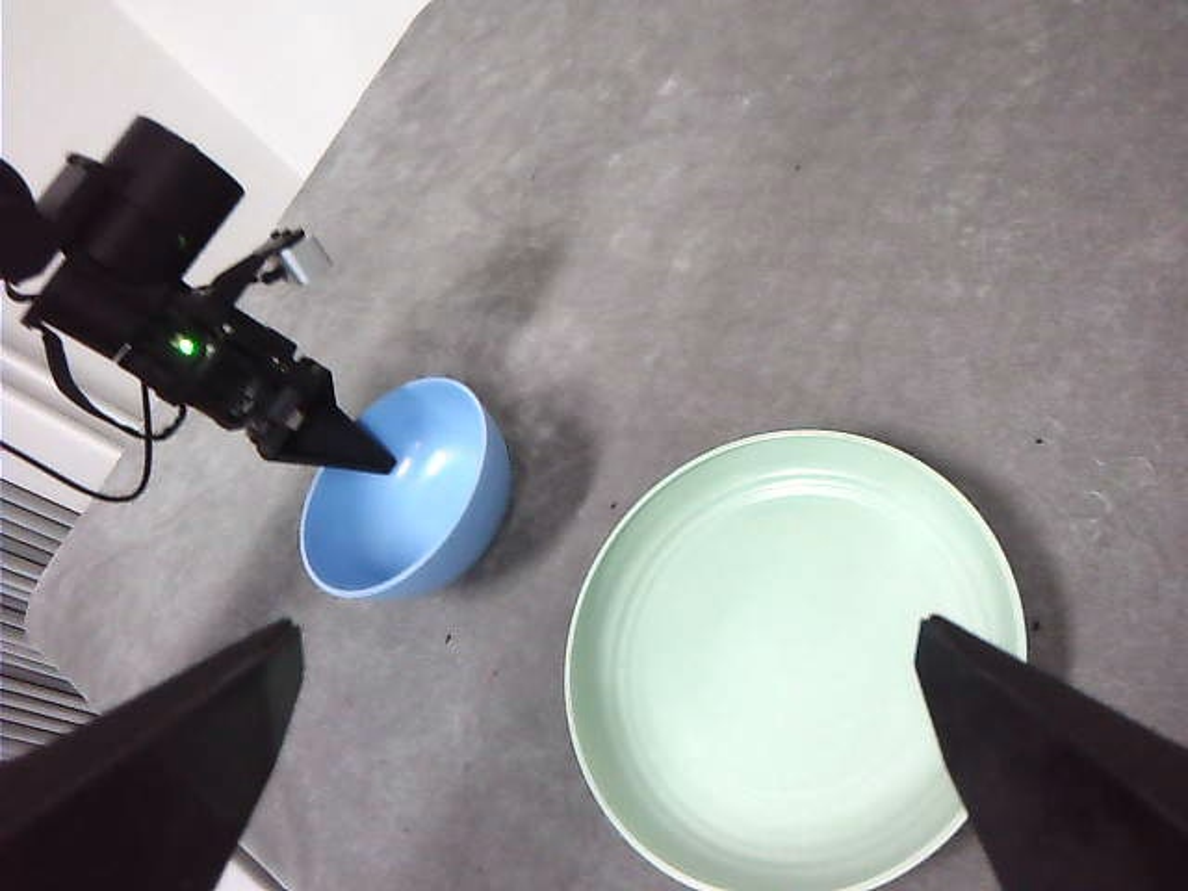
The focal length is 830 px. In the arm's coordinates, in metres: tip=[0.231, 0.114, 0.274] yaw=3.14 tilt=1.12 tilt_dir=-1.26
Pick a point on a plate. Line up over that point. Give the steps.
Plate: pixel (800, 652)
Spot straight below the gripper: below the image
Error right in the image ≈ -0.049 m
Error up in the image ≈ 0.099 m
Image right, in the arm's axes = (cos(yaw), sin(yaw)) = (cos(3.14), sin(3.14)) = (-1.000, 0.002)
Image up, in the arm's axes = (-sin(yaw), cos(yaw)) = (-0.002, -1.000)
Move = error right × image right + error up × image up = -0.049 × (-1.000, 0.002) + 0.099 × (-0.002, -1.000) = (0.049, -0.099) m
Goal = tip + move = (0.231, 0.114) + (0.049, -0.099) = (0.280, 0.015) m
Length of the move = √(0.049² + (-0.099)²) = 0.110 m
Lined up already (within 0.02 m)? 0.110 ≥ 0.02, so no
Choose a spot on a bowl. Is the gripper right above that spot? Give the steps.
Bowl: pixel (409, 492)
Spot straight below the gripper: below the image
Error right in the image ≈ -0.271 m
Error up in the image ≈ 0.241 m
Image right, in the arm's axes = (cos(yaw), sin(yaw)) = (cos(3.14), sin(3.14)) = (-1.000, 0.002)
Image up, in the arm's axes = (-sin(yaw), cos(yaw)) = (-0.002, -1.000)
Move = error right × image right + error up × image up = -0.271 × (-1.000, 0.002) + 0.241 × (-0.002, -1.000) = (0.271, -0.242) m
Goal = tip + move = (0.231, 0.114) + (0.271, -0.242) = (0.502, -0.128) m
Length of the move = √(0.271² + (-0.242)²) = 0.363 m
Lined up (within 0.02 m)? 0.363 ≥ 0.02, so no
